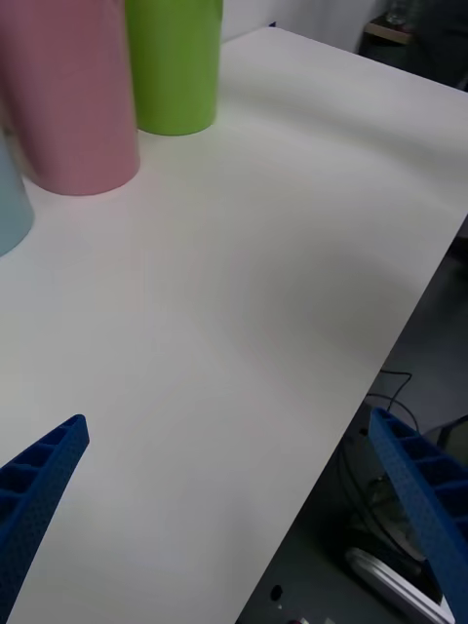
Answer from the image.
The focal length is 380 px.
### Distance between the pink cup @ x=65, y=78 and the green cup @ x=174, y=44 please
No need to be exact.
0.19 metres

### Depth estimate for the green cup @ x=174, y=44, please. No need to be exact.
0.49 metres

